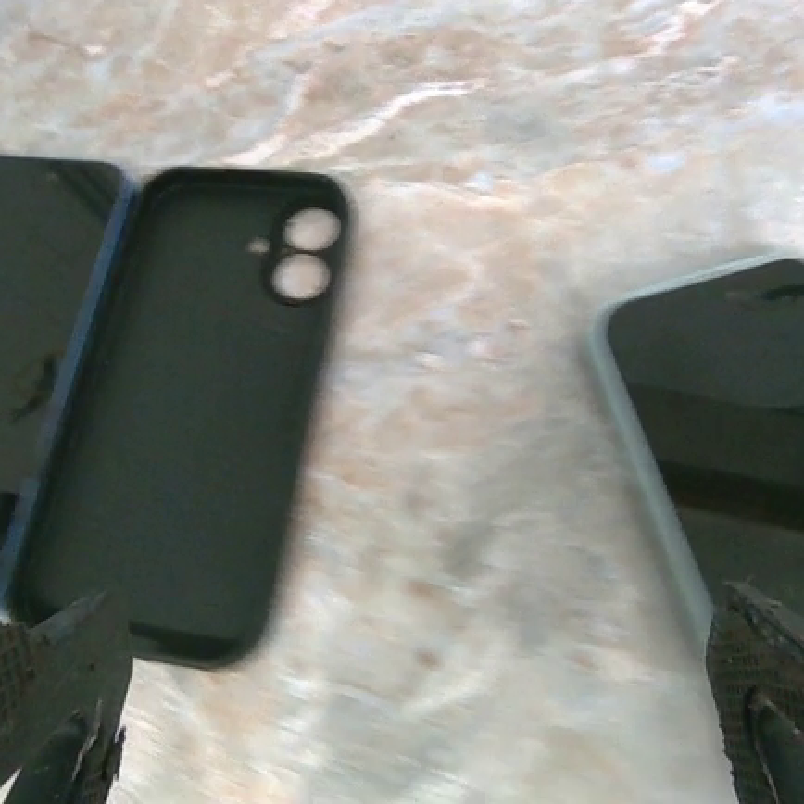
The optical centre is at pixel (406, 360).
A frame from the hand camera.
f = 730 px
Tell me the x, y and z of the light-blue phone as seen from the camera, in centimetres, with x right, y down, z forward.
10.1, 2.0, 19.1

